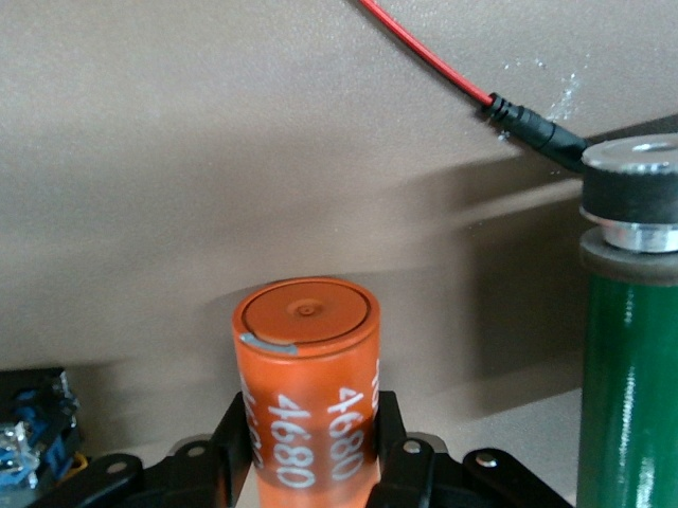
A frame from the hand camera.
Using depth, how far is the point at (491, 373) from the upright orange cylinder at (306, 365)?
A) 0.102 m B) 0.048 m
A) 0.102 m
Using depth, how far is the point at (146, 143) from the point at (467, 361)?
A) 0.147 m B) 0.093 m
A) 0.147 m
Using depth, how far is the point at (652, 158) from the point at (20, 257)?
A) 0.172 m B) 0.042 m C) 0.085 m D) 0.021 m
A) 0.172 m
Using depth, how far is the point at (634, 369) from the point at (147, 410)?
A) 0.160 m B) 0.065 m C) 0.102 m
A) 0.160 m
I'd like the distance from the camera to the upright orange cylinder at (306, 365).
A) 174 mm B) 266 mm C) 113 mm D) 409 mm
C) 113 mm
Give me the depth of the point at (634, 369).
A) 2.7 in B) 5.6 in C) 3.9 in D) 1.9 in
C) 3.9 in
